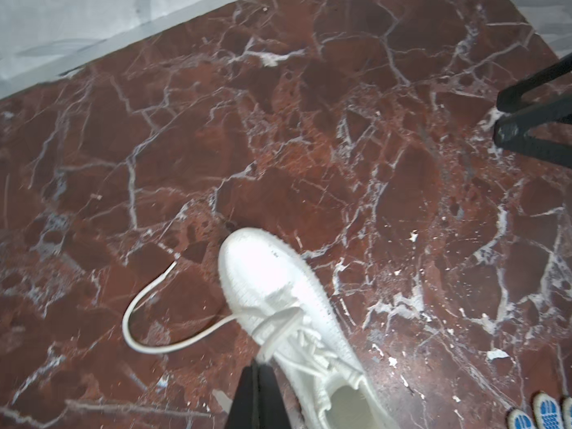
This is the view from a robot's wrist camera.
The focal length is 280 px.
Q1. Guess how far point x=76, y=232 is from the lens. Answer in centimeters. Digits only.
A1. 28.2

Q2. How much distance separates the camera from point x=370, y=188 (centimeters)? Digits only.
A2. 37.3

Q3. What depth does the camera see point x=131, y=186 at (centimeters)? Digits only.
A3. 30.7

